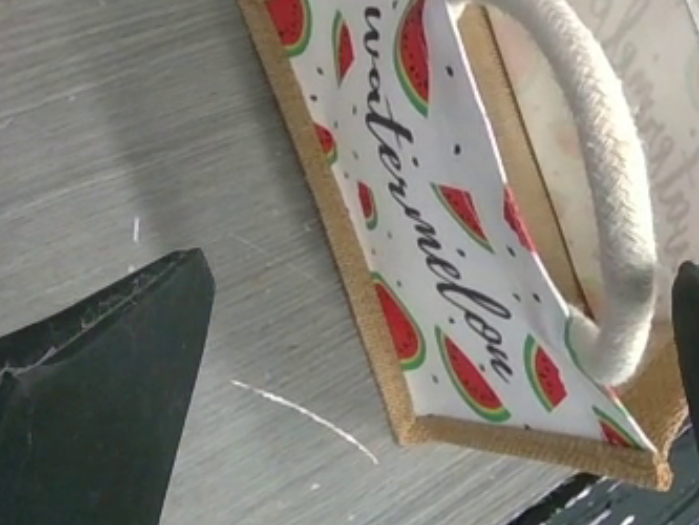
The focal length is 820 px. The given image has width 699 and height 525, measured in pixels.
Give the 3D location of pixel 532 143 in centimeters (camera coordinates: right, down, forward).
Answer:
(9.6, -6.2, 42.1)

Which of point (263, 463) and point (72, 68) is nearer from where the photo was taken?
point (72, 68)

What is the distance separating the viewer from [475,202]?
0.264 meters

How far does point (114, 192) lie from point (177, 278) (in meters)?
0.217

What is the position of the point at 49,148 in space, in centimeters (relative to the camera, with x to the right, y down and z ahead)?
(-11.6, -4.5, 33.3)

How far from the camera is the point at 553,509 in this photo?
0.430 meters

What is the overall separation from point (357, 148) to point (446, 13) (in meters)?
0.091

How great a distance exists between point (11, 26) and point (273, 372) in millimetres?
175

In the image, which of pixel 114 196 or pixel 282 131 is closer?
pixel 114 196

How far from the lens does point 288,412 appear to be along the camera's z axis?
0.370 metres

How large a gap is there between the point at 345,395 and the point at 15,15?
0.209m

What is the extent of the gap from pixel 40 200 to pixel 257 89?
3.96 inches

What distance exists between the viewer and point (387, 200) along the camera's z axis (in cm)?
31.9

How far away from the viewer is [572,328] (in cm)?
25.1

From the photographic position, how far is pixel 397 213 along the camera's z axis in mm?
316

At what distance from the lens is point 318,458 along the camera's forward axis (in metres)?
0.375

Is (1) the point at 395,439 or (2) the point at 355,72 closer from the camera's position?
(2) the point at 355,72

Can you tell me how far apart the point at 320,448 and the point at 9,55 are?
206mm

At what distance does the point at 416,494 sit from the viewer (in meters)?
0.395

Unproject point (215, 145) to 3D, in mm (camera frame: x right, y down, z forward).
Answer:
(-57, -51, 360)

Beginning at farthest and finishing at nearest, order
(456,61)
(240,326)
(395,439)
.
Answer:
1. (395,439)
2. (240,326)
3. (456,61)

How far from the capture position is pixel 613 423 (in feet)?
0.852

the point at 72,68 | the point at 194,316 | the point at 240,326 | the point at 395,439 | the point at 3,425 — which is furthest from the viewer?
the point at 395,439
